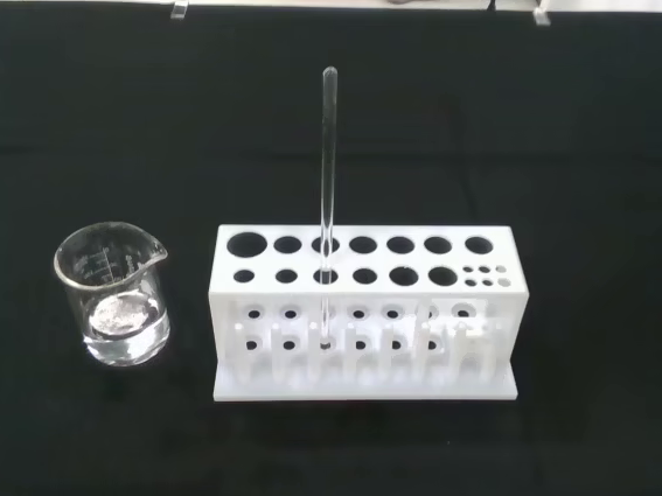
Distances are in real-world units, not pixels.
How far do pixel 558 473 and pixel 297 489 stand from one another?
0.18 meters

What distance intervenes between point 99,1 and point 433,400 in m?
0.75

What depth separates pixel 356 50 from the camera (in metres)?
0.91

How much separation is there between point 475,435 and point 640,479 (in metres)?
0.12

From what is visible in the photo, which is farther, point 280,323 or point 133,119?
point 133,119

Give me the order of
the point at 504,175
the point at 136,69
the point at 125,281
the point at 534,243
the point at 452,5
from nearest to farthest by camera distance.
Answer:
the point at 125,281 → the point at 534,243 → the point at 504,175 → the point at 136,69 → the point at 452,5

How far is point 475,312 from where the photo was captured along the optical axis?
514 mm

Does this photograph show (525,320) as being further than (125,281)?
Yes

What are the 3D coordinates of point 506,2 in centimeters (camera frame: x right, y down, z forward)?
(65.8, -92.3, 266.7)

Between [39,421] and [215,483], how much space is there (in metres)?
0.14

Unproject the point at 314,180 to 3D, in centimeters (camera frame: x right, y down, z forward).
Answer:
(-1.7, -6.9, 72.7)

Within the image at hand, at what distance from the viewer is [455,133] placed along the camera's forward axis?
788 millimetres

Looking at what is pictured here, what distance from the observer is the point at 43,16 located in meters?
0.96

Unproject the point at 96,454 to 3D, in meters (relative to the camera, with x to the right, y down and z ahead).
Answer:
(-0.164, 0.145, 0.510)

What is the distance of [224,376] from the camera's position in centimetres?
54.8

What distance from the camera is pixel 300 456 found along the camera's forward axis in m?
0.51

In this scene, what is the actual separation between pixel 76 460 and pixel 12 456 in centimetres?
4.4

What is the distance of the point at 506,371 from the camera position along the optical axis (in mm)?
552

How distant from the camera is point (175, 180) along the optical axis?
0.72m

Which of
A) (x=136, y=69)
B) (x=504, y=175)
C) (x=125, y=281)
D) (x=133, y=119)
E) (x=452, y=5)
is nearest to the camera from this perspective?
(x=125, y=281)

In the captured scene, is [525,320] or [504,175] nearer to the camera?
[525,320]

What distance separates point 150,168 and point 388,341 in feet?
1.16

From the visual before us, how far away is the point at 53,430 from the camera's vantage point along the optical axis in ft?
1.72
